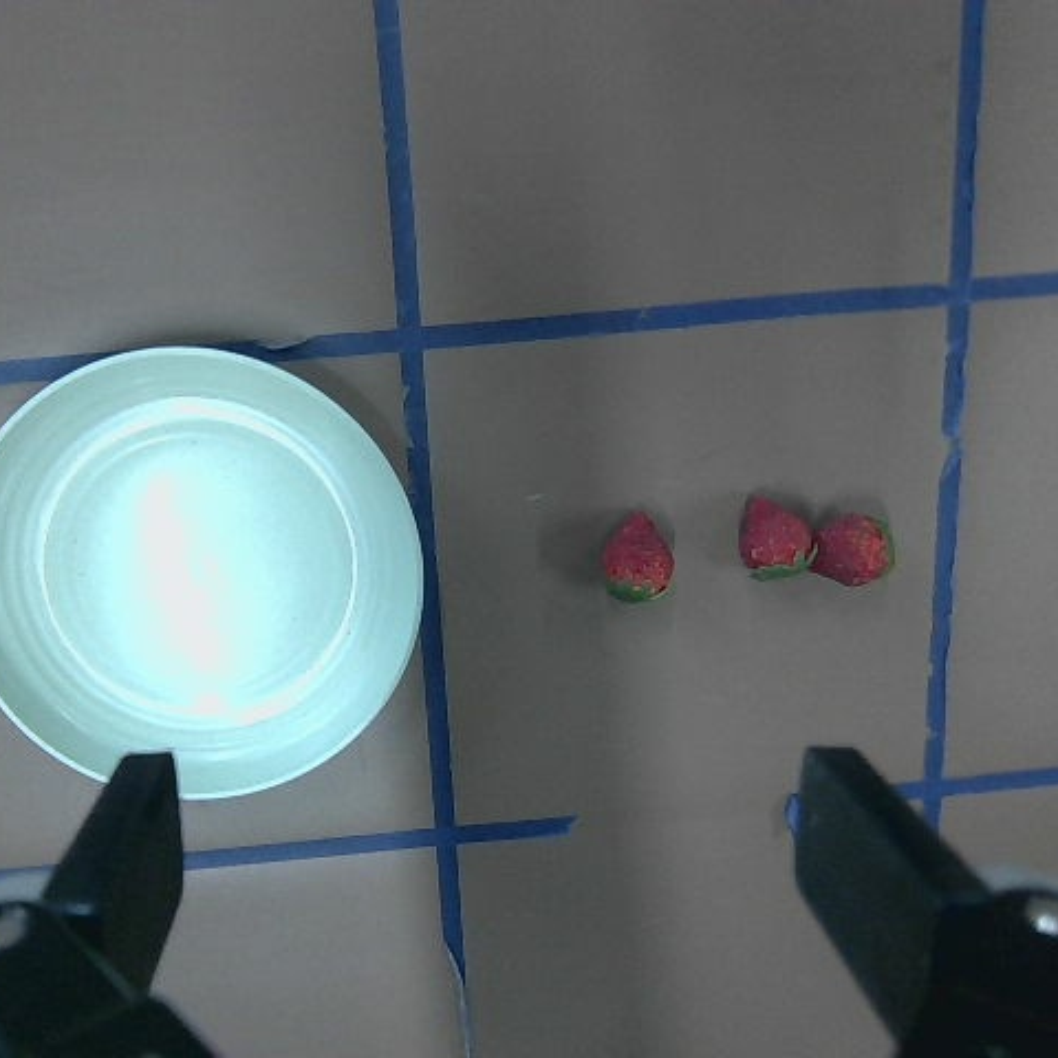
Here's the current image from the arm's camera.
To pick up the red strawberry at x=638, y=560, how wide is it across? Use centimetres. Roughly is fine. 3 cm.
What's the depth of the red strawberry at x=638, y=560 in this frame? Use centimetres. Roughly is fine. 44 cm.
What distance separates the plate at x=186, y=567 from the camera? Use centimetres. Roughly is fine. 45 cm.
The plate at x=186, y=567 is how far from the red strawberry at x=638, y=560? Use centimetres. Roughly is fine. 20 cm.
